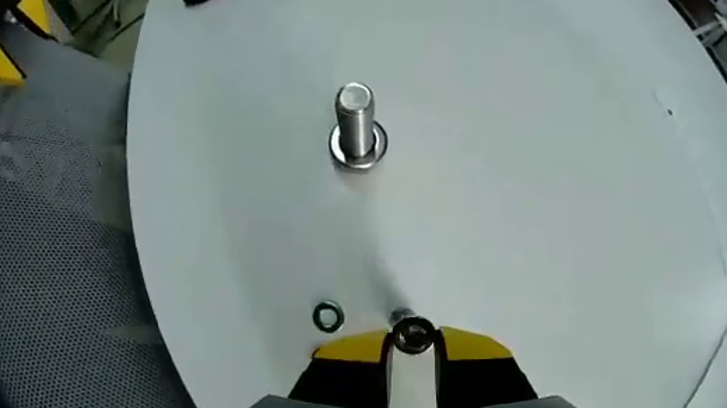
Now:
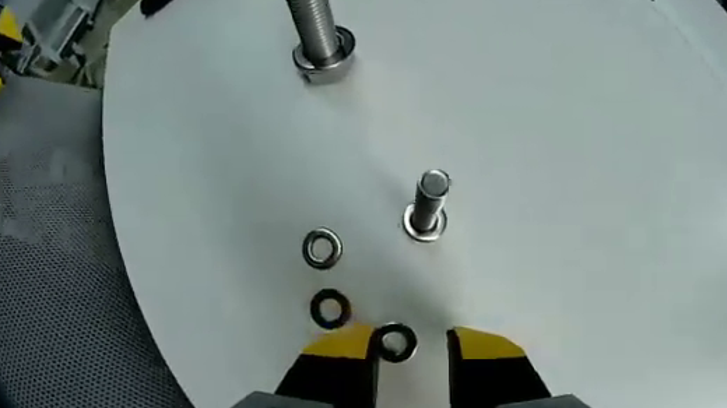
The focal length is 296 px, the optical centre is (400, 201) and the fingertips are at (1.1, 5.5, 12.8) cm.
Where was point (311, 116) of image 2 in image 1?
[335, 200]
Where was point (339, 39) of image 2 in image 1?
[374, 140]
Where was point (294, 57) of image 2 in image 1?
[329, 141]
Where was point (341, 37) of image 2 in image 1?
[377, 136]
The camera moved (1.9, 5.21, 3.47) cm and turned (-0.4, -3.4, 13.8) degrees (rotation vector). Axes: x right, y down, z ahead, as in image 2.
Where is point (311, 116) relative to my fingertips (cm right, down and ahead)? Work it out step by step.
Match in image 1: (335, 200)
Lens distortion: small
Without the rotation = (335, 200) rotated by (0.4, 3.4, -13.8) degrees = (354, 211)
Disparity in y = 211 - 116 = 95 px
Pixels from centre = 211 - 201 = 10 px
Depth = (focal length · move down - pixels from centre · move ahead) / disparity = (296 · 5.21 - 10 · 3.47) / 95 = (1542.16 - 34.7) / 95 = 1507.46 / 95 = 15.9 cm
Right of the camera ≈ -5.1 cm
Down from the camera ≈ -4.8 cm
From the fingertips = (right, down, depth) - fingertips = (-5.1, -4.8, 15.9) - (1.1, 5.5, 12.8) = (-6.2, -10.3, 3.1) cm
Between the fingers? no
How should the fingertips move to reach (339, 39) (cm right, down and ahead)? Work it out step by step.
Match in image 1: (374, 140)
Lens distortion: too large to triangulate
Estimated depth ≈ 14.6 cm
Right of the camera ≈ -3.5 cm
Down from the camera ≈ -9.1 cm
From the fingertips = (right, down, depth) - fingertips = (-3.5, -9.1, 14.6) - (1.1, 5.5, 12.8) = (-4.6, -14.6, 1.8) cm
Between the fingers? no
